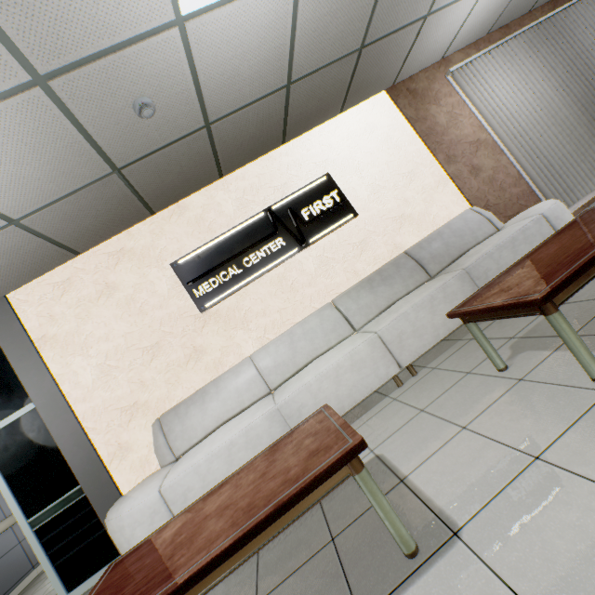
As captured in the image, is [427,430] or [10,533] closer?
[427,430]

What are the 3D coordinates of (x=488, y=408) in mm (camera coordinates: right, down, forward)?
(1185, 689, 1846)

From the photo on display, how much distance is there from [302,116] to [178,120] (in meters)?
1.74

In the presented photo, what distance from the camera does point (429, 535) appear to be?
1313 millimetres

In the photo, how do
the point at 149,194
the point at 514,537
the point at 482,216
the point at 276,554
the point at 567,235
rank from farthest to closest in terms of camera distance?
the point at 482,216 → the point at 149,194 → the point at 567,235 → the point at 276,554 → the point at 514,537

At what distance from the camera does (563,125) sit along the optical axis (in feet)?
15.1

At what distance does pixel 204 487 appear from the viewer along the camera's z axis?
259 cm

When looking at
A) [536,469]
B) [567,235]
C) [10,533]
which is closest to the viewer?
[536,469]

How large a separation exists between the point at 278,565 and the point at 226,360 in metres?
2.23

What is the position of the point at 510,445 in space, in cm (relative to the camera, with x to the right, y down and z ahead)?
(106, 74, 148)

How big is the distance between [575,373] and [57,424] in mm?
4676

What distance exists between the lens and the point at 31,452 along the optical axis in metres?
3.36

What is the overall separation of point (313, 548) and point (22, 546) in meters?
6.93

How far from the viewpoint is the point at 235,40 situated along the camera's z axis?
2.43 metres

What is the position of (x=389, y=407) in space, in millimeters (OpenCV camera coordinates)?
(836, 1005, 2715)

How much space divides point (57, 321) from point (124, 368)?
38.5 inches

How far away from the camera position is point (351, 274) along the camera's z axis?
401 centimetres

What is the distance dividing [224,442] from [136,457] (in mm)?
1471

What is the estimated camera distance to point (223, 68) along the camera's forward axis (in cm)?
259

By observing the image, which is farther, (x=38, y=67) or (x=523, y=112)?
(x=523, y=112)

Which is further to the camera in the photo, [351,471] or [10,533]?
[10,533]

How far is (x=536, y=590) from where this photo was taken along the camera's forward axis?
92 centimetres

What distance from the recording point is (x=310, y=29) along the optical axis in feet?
9.07
